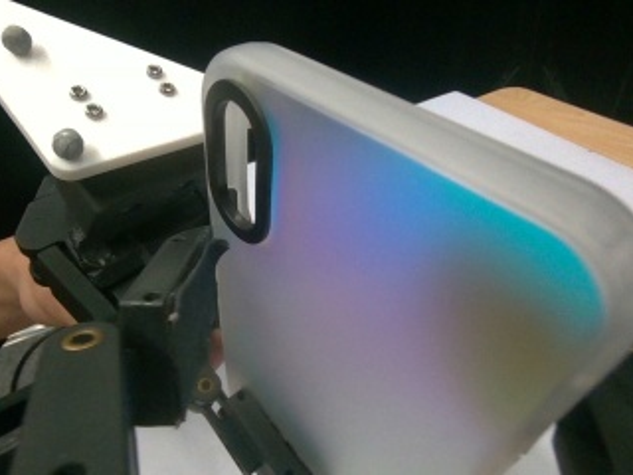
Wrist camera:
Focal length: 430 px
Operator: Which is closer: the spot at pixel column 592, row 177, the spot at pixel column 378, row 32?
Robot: The spot at pixel column 592, row 177, I think.
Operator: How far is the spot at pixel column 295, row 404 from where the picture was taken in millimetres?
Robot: It's 118mm away.
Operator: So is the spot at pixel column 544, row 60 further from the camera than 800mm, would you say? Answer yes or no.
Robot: Yes
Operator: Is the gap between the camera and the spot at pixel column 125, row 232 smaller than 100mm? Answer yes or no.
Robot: No
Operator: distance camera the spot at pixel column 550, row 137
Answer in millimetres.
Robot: About 471mm from the camera.
